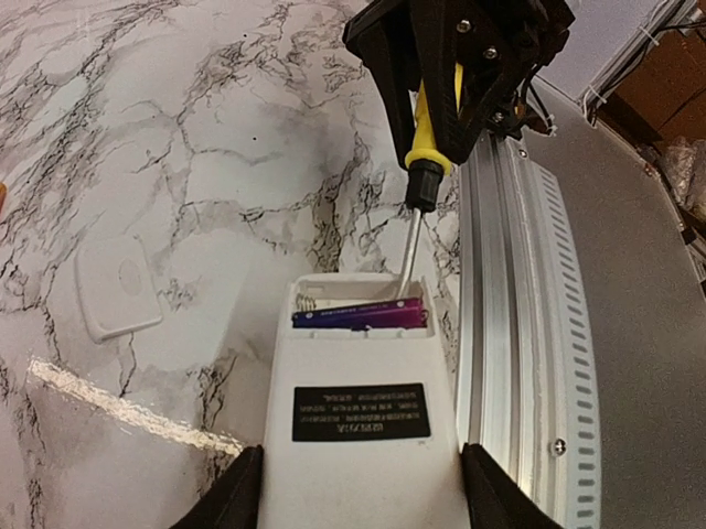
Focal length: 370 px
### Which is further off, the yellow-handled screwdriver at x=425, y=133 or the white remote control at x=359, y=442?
The yellow-handled screwdriver

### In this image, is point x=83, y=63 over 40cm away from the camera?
No

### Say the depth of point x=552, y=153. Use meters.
0.381m

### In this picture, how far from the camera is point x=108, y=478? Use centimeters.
10.8cm

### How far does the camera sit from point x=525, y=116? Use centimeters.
39.4cm

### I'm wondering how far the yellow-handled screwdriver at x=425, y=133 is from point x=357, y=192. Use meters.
0.092m

